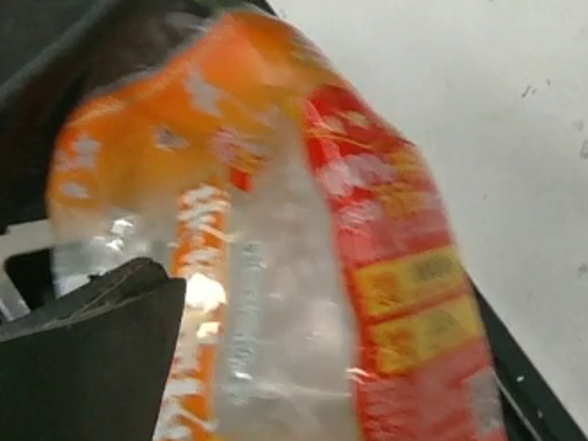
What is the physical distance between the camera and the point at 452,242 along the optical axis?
7.03 inches

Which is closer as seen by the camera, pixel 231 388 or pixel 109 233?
pixel 231 388

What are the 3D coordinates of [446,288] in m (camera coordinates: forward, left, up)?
(0.172, -0.035, -0.015)

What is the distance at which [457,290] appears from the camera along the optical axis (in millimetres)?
175

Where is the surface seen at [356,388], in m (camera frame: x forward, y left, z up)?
(0.164, -0.013, -0.035)

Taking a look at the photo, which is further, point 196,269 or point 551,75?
point 551,75

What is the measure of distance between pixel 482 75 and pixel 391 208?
37.3 centimetres

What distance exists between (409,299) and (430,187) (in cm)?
2.8

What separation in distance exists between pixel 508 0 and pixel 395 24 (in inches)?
4.08

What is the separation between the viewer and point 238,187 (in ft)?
0.639

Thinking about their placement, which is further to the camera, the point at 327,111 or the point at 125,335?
the point at 327,111

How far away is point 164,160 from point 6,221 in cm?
6.8

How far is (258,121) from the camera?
18.0 centimetres

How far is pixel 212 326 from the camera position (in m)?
0.196

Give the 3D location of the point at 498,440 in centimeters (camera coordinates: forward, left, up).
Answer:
(17.1, -4.6, -4.9)

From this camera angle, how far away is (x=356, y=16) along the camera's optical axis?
62.1 centimetres

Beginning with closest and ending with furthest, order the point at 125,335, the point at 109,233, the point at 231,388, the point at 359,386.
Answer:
the point at 125,335 → the point at 359,386 → the point at 231,388 → the point at 109,233

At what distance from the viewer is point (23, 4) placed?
223mm

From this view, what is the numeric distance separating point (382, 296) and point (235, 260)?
0.047 m

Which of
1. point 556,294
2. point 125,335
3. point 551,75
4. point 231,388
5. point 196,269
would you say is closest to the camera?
point 125,335

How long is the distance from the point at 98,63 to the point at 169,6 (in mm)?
25

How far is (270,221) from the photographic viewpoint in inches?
7.39

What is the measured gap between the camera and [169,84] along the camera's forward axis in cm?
19.4
